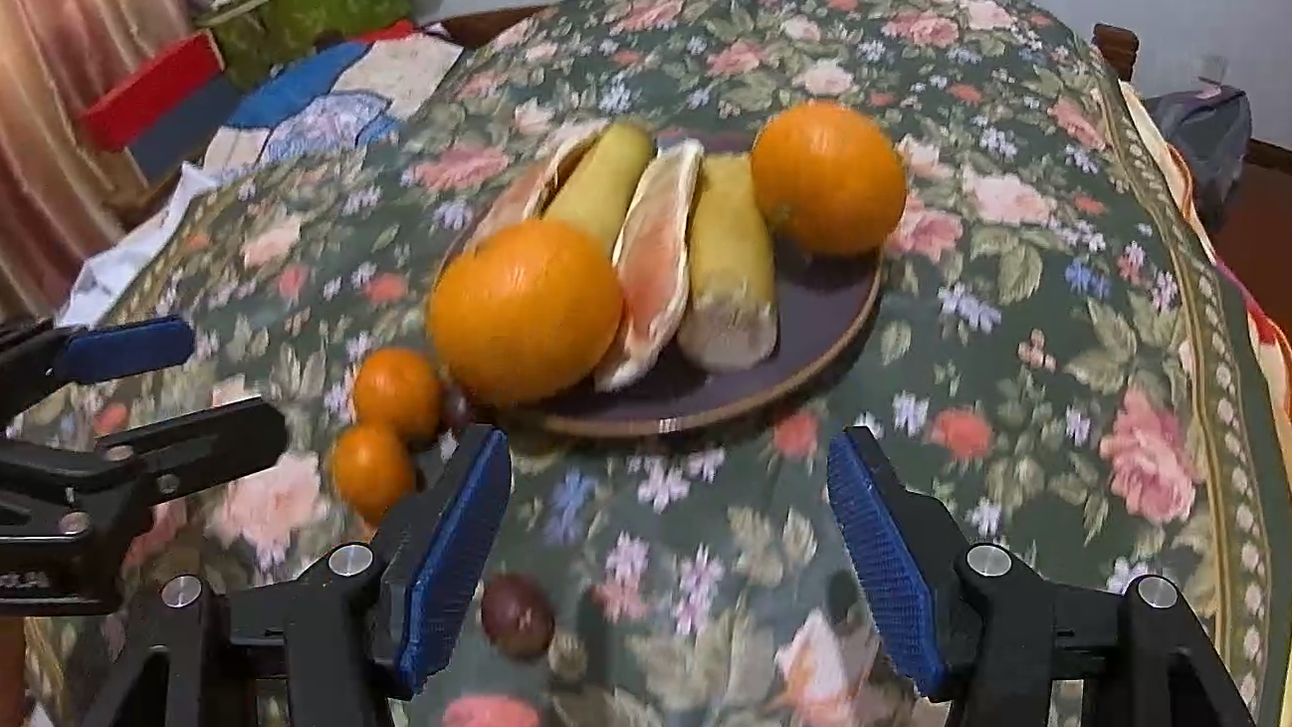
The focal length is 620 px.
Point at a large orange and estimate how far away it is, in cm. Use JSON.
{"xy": [525, 314], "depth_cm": 18.1}
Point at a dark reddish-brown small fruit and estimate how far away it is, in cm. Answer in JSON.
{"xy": [520, 614], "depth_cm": 15.7}
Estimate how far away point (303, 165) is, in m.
0.412
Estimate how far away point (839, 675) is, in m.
0.141
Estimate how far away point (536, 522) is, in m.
0.191
